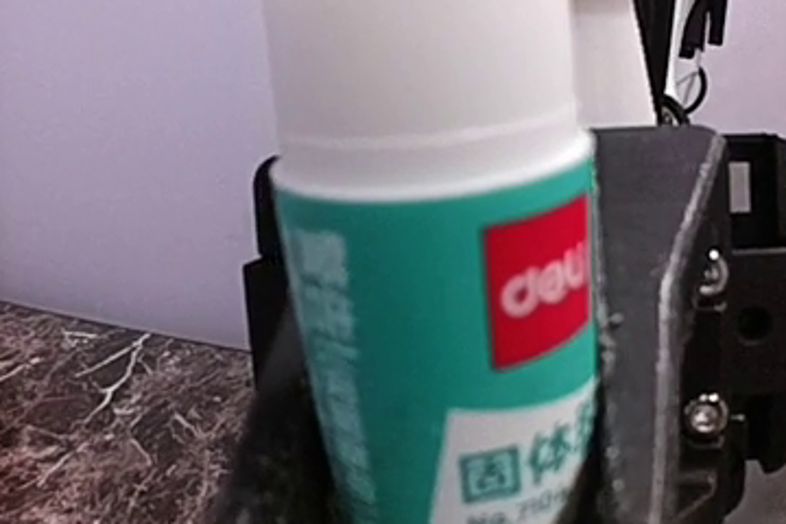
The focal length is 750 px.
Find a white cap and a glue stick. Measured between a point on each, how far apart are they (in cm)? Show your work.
White cap: pixel (415, 5), depth ≈ 4.6 cm
Glue stick: pixel (435, 151), depth ≈ 4.8 cm
Offset in the image plane ≈ 0.9 cm
Depth offset = 4.8 - 4.6 = 0.2 cm
Straight-line distance = √(offset in the image plane² + depth offset²) = √(0.9² + 0.2²) = 0.9 cm
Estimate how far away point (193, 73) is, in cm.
74.9
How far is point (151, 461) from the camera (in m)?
0.53
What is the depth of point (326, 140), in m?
0.05
